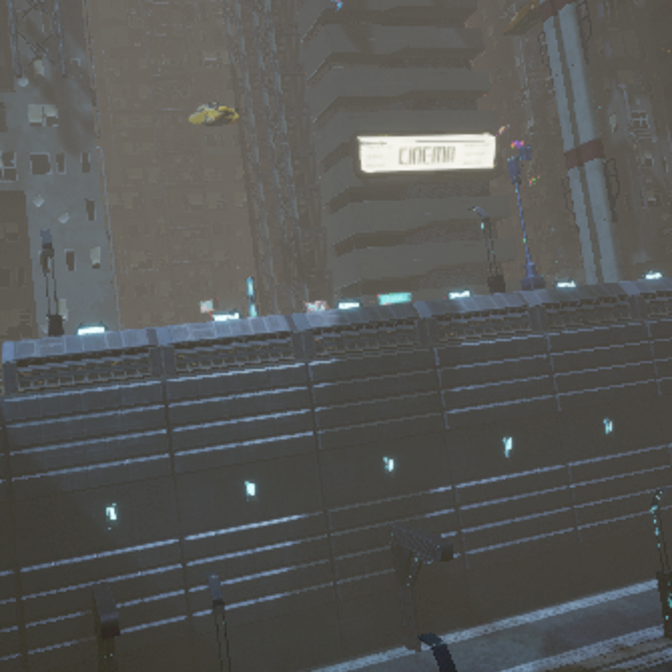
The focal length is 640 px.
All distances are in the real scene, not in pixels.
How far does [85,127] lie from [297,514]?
87.3 ft

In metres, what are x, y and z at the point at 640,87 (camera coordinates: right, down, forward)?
(22.20, -18.82, 52.38)

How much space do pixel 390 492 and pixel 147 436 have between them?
10639 mm

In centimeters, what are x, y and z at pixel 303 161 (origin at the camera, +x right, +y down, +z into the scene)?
(-268, -1301, 4743)

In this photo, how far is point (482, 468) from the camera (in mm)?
30135

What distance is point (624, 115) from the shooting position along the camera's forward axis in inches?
2016

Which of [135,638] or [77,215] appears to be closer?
[135,638]

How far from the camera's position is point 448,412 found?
2942 centimetres

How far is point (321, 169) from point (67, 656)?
112ft

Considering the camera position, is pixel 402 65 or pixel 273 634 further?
pixel 402 65

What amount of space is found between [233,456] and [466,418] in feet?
35.2

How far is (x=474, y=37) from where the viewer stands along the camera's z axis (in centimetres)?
4674

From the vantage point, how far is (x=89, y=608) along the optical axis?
73.7ft

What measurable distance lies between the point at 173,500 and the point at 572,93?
32.2 m

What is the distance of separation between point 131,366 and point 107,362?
0.96 metres

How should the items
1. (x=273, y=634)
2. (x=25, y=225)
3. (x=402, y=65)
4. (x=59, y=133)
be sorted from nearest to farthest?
1. (x=273, y=634)
2. (x=59, y=133)
3. (x=25, y=225)
4. (x=402, y=65)

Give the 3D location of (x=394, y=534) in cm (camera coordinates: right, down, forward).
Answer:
(211, 805, 2732)

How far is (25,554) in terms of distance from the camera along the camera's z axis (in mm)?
21619

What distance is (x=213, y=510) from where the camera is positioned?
24.7 metres

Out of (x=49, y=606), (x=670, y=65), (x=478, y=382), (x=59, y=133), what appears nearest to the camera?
(x=49, y=606)

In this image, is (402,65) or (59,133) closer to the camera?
(59,133)

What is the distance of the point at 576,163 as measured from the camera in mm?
39204

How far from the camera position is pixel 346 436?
27.2 meters
